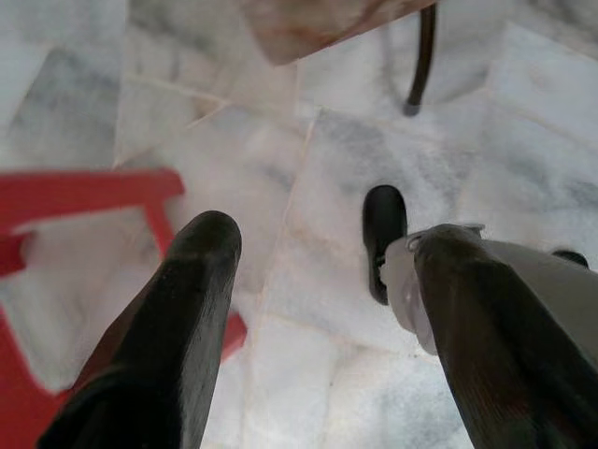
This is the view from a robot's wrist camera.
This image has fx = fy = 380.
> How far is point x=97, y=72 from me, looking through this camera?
66.2 centimeters
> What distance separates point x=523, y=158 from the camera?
60.8 centimeters
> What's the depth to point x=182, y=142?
65.3 centimeters
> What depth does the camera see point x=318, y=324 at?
64.2 centimeters
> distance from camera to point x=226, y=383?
66.5 centimeters
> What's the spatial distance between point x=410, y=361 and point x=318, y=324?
16.6 centimeters
